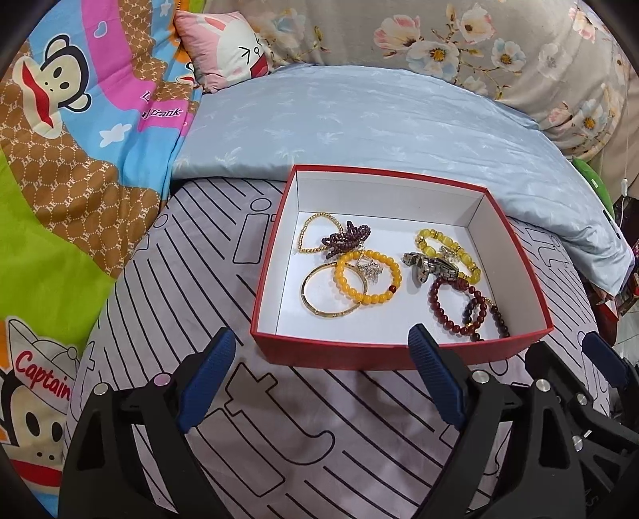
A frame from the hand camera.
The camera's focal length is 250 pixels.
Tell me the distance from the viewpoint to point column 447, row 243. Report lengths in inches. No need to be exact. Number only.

10

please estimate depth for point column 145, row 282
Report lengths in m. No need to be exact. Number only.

0.22

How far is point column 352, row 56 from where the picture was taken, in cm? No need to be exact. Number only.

72

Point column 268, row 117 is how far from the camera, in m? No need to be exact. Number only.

0.40

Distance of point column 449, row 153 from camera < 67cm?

Yes

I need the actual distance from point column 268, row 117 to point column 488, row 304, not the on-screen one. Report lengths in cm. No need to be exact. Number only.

45

